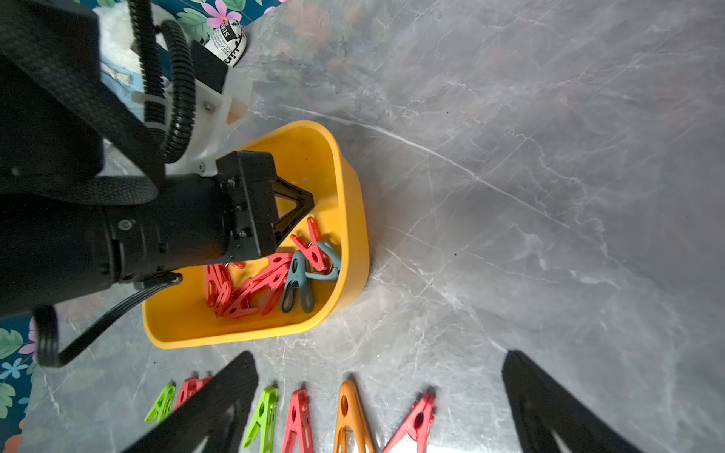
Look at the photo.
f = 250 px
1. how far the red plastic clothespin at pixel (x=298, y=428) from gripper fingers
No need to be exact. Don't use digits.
Nineteen centimetres
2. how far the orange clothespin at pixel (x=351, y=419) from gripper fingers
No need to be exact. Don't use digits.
Fifteen centimetres
